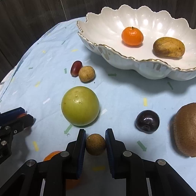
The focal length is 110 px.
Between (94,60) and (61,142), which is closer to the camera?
(61,142)

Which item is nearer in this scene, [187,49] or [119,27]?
[187,49]

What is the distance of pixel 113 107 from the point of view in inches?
6.13

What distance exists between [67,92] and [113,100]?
6.5 cm

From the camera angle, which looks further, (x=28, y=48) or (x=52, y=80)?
(x=28, y=48)

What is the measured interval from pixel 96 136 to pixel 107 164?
4.1 cm

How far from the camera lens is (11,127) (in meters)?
0.11

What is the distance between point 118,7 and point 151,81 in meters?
0.56

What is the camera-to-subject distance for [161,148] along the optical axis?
114 mm

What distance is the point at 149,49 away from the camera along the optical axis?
20.8 cm

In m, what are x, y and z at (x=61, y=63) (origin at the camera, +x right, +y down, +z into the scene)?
(-0.076, -0.073, 0.225)

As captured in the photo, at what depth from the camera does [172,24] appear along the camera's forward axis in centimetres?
21.0

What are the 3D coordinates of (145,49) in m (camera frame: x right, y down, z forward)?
(0.100, -0.103, 0.210)

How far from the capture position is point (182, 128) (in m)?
0.09

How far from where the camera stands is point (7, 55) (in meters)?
0.44

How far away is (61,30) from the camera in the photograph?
0.32 meters

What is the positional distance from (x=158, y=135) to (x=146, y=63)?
87 mm
